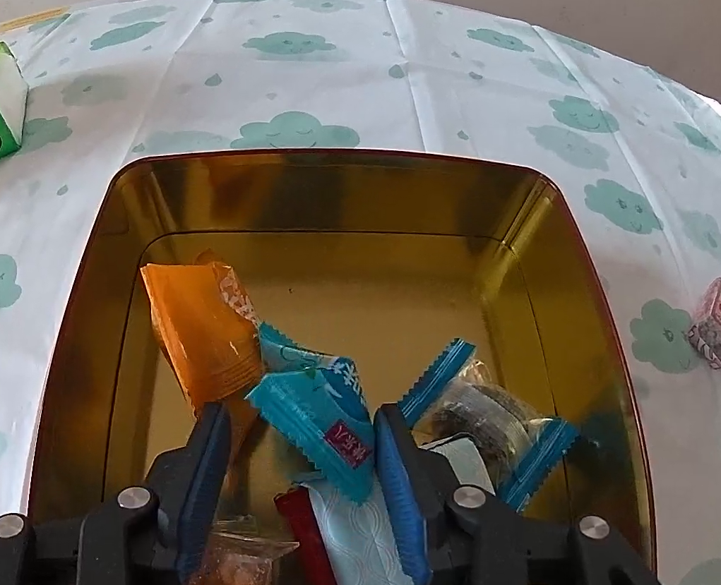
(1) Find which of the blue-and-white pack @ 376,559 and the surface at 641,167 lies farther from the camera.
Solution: The surface at 641,167
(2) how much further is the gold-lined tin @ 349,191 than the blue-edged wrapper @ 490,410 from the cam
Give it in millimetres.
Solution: 34 mm
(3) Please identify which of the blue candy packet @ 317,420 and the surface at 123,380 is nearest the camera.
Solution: The blue candy packet @ 317,420
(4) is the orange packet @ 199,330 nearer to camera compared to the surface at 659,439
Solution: Yes
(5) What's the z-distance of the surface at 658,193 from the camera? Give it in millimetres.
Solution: 260 mm
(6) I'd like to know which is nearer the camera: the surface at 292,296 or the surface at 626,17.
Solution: The surface at 292,296
